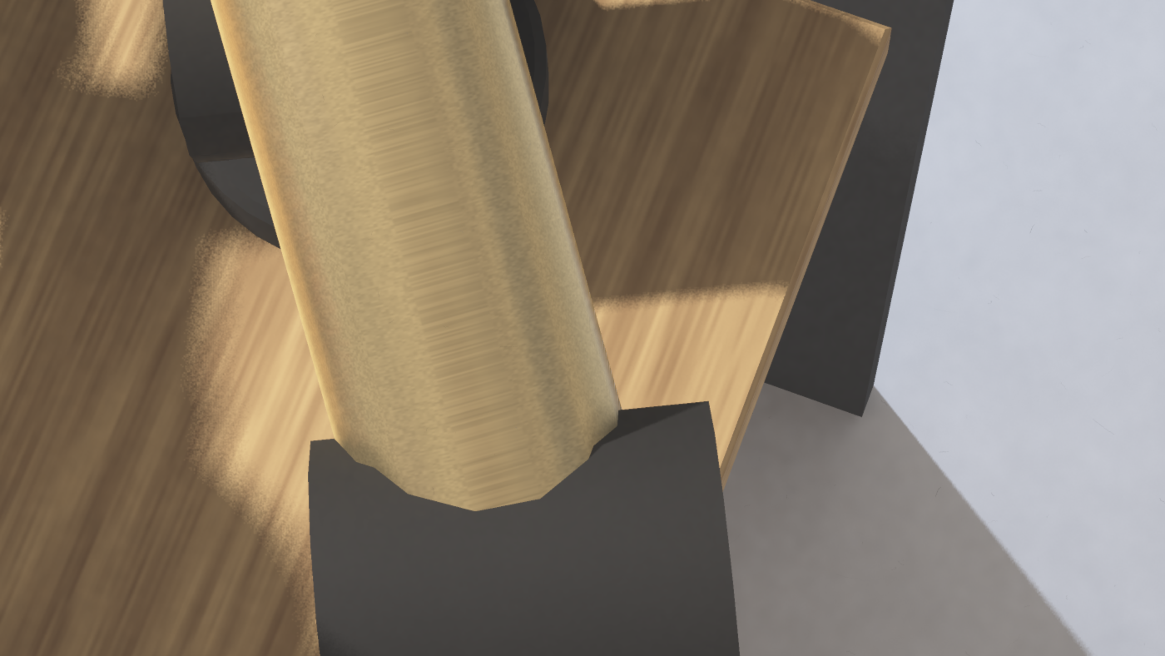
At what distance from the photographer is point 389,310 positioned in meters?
0.941

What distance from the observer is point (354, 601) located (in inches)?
36.79

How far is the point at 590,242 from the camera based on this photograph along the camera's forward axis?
1.270 m

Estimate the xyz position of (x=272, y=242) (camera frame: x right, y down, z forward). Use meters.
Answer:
(-0.111, -0.031, 1.265)

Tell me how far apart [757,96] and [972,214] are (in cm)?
77.1

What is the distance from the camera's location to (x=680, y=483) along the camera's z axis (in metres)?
0.945

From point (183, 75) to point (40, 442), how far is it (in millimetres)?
171

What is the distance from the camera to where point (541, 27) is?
1.259 m

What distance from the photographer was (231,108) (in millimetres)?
1160

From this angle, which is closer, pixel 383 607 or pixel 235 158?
pixel 383 607

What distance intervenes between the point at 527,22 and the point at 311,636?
0.230 metres

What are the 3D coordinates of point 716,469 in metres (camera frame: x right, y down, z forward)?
(0.036, 0.038, 0.947)

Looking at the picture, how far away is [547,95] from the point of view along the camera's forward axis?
4.176 feet

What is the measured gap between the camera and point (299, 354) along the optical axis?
1.260 m

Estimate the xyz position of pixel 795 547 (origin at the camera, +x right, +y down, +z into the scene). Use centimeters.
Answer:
(11.9, 12.3, 198.5)

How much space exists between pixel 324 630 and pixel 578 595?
0.068 m

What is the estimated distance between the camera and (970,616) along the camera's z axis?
197.1 centimetres

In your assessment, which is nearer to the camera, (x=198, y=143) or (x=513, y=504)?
(x=513, y=504)

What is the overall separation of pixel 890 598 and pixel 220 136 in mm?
881

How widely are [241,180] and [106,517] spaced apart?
0.128m
